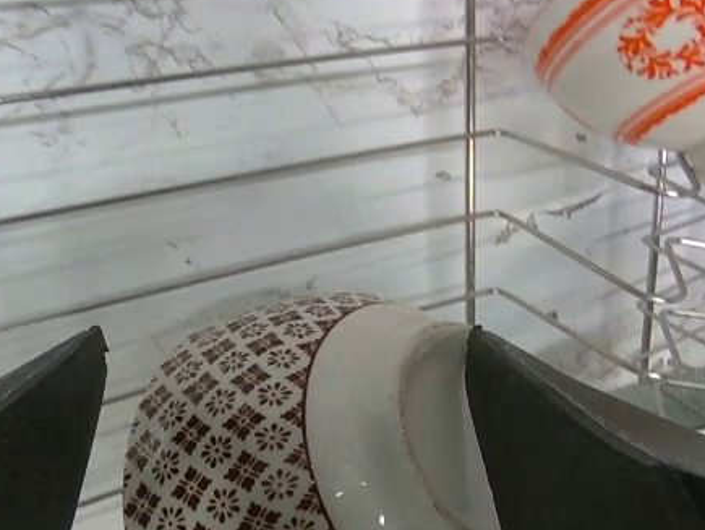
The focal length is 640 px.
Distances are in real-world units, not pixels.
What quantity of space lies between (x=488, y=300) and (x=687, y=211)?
0.138 meters

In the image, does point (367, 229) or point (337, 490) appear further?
point (367, 229)

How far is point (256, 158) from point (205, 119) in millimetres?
22

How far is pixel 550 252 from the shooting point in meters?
0.302

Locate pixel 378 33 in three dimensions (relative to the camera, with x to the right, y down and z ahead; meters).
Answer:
(0.009, -0.082, 0.226)

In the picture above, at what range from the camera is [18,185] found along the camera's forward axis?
176 mm

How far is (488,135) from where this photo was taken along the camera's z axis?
0.869 ft

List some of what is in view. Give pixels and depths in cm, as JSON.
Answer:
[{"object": "reddish-brown patterned bowl", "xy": [261, 521], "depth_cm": 12.5}]

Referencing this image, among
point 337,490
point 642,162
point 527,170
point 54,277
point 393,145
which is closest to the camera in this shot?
point 337,490

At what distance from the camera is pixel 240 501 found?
0.127 meters

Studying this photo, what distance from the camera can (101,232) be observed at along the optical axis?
0.192 meters

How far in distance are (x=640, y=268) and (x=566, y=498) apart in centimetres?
26.9

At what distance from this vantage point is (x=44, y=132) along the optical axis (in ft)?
0.579

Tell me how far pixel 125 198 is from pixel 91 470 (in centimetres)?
9.5

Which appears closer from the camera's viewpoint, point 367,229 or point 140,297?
point 140,297

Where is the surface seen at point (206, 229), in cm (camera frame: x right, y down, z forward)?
(-4.9, -1.2, 21.0)

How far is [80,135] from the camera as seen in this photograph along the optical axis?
0.182m

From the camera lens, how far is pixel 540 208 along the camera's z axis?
291 mm
